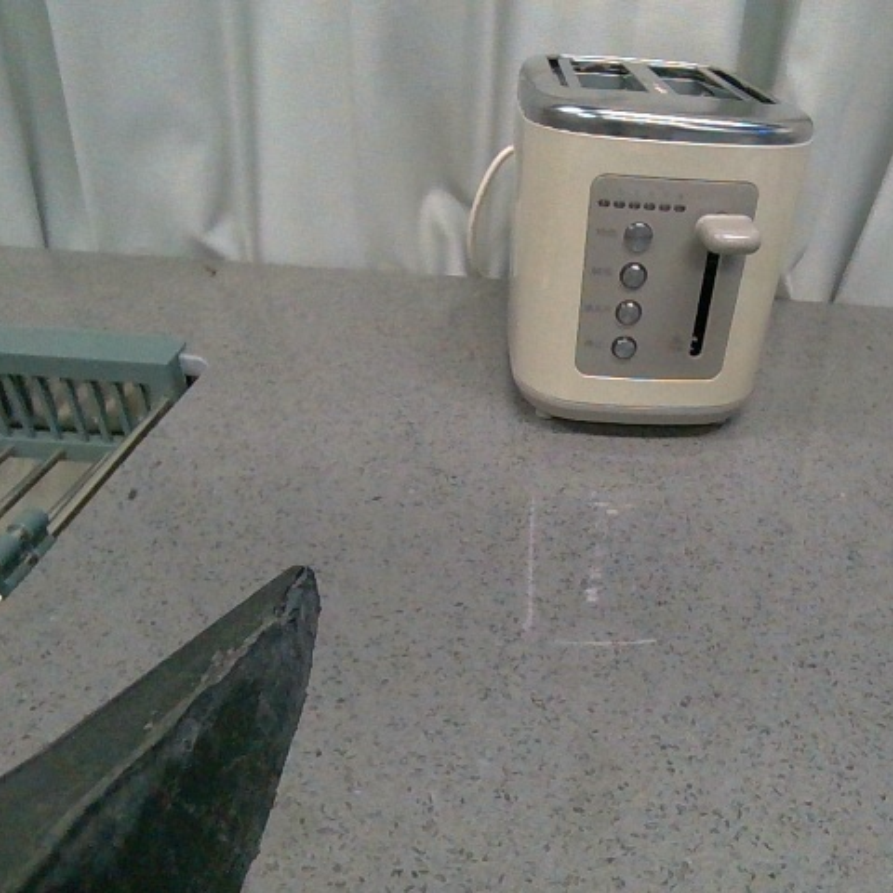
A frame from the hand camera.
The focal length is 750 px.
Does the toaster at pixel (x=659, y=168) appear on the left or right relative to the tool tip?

right

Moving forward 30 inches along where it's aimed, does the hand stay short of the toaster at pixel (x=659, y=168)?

no

